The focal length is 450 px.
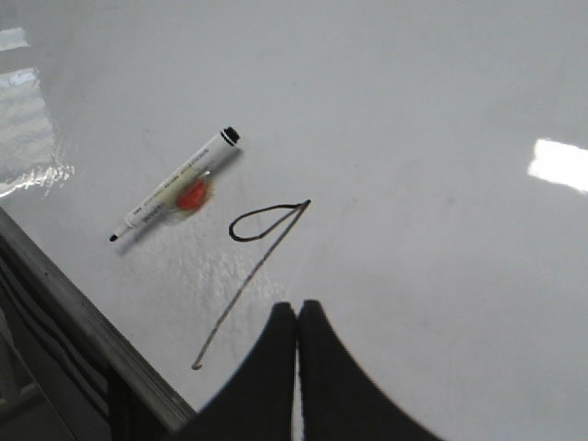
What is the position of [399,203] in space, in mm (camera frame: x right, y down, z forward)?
(68, -5, 300)

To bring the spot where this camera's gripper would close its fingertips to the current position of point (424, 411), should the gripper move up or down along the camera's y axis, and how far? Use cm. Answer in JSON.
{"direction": "down", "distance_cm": 7.9}

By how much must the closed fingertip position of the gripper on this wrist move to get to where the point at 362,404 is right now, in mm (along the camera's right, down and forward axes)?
(9, -3, -49)

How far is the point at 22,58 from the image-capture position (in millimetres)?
602

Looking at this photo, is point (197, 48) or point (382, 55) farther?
point (197, 48)

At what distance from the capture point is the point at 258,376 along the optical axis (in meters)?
0.08

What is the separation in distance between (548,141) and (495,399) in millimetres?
152

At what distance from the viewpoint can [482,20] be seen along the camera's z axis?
1.054 feet

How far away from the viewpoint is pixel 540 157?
271 millimetres

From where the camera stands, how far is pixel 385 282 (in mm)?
285

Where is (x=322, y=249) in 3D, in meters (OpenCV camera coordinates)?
(0.018, 0.027, 0.313)

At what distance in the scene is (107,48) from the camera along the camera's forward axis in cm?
52.4

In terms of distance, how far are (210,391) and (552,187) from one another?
254mm

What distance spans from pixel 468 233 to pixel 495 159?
0.05m

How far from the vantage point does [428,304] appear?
269 mm

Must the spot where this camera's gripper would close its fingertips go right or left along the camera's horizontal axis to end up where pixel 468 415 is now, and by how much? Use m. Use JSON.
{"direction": "right", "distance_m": 0.090}

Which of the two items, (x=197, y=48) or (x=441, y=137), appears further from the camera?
(x=197, y=48)

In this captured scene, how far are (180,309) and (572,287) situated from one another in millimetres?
261

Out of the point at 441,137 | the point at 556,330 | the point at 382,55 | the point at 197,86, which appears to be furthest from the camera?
the point at 197,86

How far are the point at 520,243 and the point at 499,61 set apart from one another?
0.421 feet

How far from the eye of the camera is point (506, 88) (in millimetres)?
296

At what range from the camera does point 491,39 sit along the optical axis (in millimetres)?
313

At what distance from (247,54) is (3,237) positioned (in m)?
0.31

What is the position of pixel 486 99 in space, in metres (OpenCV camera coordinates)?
(0.124, -0.073, 0.299)

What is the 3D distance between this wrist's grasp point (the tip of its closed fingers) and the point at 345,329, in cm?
17.7

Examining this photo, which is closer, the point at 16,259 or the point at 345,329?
the point at 345,329

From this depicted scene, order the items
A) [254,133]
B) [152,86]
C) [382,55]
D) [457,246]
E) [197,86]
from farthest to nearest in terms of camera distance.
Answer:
1. [152,86]
2. [197,86]
3. [254,133]
4. [382,55]
5. [457,246]
